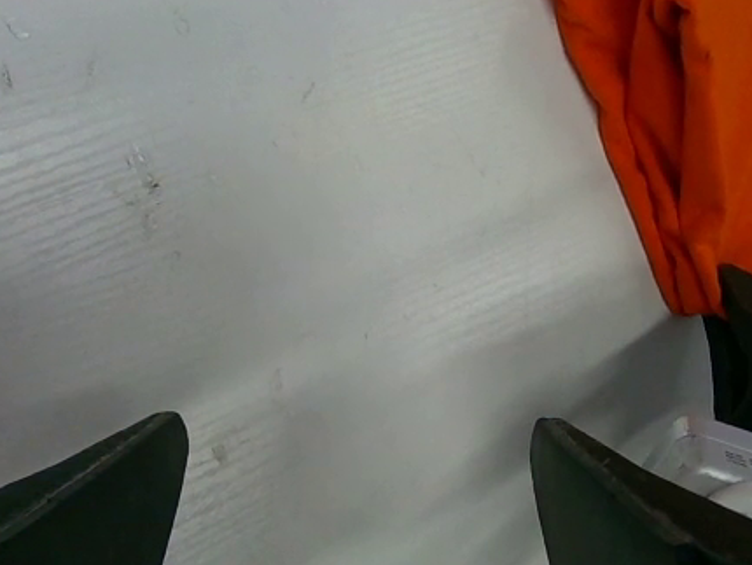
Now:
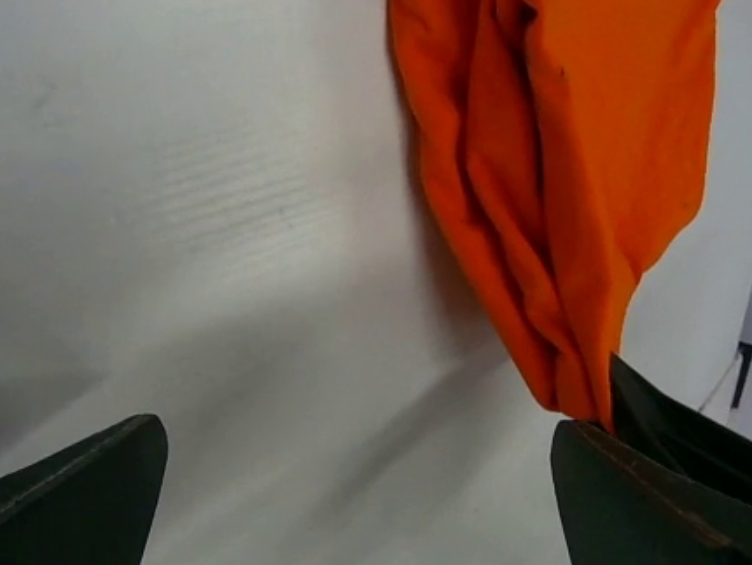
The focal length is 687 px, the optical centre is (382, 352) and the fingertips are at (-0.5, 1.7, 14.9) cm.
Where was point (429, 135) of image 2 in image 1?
[605, 108]
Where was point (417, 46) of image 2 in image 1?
[585, 46]
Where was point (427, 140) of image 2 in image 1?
[604, 112]
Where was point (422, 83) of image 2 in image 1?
[594, 71]
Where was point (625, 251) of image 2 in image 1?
out of view
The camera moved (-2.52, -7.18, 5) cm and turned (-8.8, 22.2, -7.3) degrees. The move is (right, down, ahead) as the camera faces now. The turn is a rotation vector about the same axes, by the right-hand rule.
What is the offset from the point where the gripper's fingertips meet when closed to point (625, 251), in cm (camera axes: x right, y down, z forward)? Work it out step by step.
Match in image 1: out of view, so can't triangulate
Depth ≈ 33.9 cm
Right of the camera = (x − centre x) × depth / focal length = (625 − 382) × 33.9 / 687 = 12.0 cm
Down from the camera = (y − centre y) × depth / focal length = (251 − 352) × 33.9 / 687 = -5.0 cm
From the fingertips = (right, down, depth) − fingertips = (12.0, -5.0, 33.9) − (-0.5, 1.7, 14.9) = (12.5, -6.7, 19.0) cm
If I closed now, would that point be between the fingertips? no
